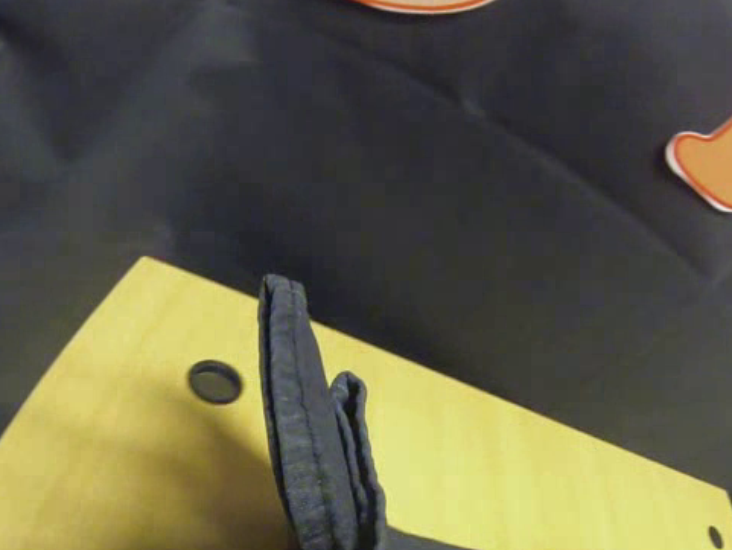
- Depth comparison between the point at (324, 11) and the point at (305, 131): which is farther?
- The farther one is the point at (305, 131).
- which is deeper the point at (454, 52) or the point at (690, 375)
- The point at (690, 375) lies farther out.
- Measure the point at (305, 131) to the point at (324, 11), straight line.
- Looks like 6.1 inches.
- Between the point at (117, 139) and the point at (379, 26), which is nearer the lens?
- The closer one is the point at (379, 26).
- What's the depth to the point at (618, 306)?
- The depth is 21.4 inches.
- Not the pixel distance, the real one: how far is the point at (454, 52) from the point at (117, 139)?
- Approximately 15.6 inches.
